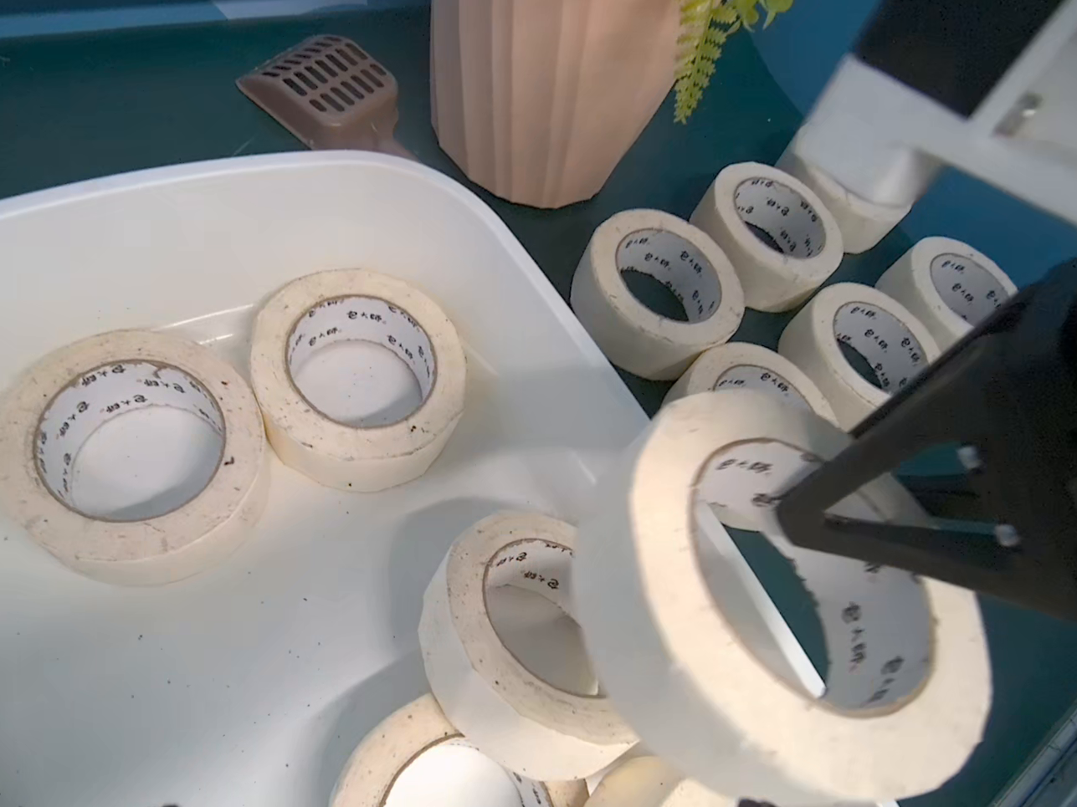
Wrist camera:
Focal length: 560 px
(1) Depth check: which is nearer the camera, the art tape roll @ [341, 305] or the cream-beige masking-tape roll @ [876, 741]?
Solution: cream-beige masking-tape roll
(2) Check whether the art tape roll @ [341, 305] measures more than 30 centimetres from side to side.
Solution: No.
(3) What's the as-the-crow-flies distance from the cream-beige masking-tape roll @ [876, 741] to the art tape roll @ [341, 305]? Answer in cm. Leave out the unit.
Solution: 29.1
